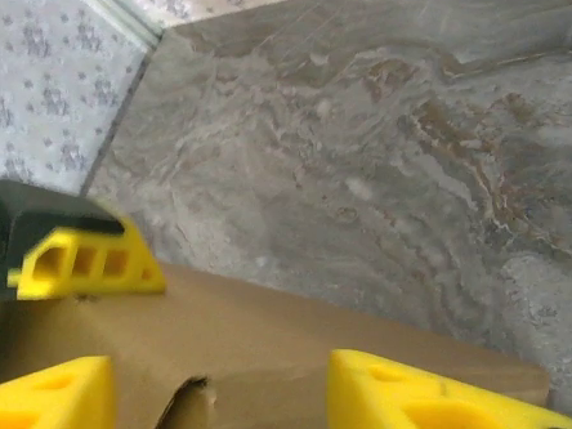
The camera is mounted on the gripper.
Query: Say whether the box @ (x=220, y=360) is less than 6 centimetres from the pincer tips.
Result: Yes.
